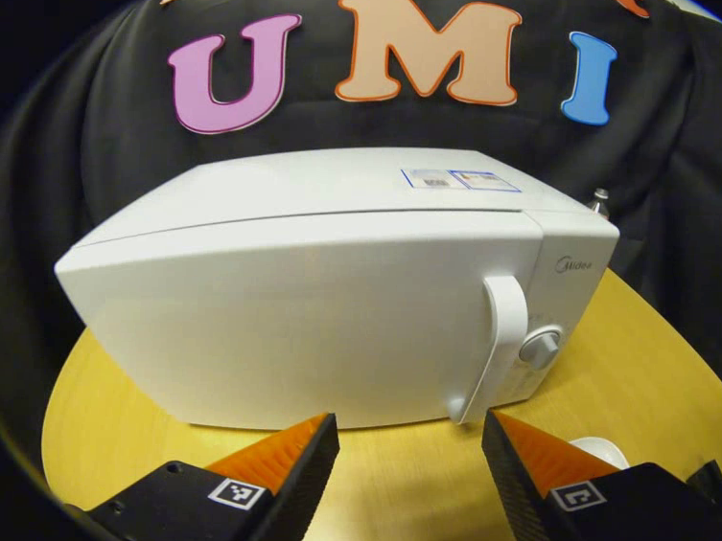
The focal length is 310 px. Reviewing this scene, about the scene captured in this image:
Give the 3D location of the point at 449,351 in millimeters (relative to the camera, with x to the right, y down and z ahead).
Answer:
(60, 64, 200)

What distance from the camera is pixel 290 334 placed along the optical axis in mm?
186

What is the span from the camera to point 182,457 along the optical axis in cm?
23.4

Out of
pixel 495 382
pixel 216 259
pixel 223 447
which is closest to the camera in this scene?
pixel 216 259

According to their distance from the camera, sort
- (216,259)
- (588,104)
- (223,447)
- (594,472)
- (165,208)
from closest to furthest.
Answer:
(594,472) < (216,259) < (165,208) < (223,447) < (588,104)

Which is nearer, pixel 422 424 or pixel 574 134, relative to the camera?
pixel 422 424

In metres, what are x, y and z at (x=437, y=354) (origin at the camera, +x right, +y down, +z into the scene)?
(0.053, 0.067, 0.202)

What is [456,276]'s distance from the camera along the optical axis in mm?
165

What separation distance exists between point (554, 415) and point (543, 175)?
21.80 inches

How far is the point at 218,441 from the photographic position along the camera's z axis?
258 millimetres

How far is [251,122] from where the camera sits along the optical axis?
0.535 metres

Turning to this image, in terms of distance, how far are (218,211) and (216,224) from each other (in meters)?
0.023

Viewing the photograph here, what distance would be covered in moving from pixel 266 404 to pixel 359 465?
0.360 feet

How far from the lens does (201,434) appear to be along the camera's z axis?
0.872 ft

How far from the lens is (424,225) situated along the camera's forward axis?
0.152 metres

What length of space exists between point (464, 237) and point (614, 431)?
0.327 metres

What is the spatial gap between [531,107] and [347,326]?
0.621 meters

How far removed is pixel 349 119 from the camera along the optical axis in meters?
0.526

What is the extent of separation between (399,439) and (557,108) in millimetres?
723

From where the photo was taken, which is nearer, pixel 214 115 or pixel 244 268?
pixel 244 268

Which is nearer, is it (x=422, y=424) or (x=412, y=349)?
(x=412, y=349)

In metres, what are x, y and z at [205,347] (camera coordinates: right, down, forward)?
(-0.112, 0.058, 0.192)

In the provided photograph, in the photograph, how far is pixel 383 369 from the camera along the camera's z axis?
0.684 ft
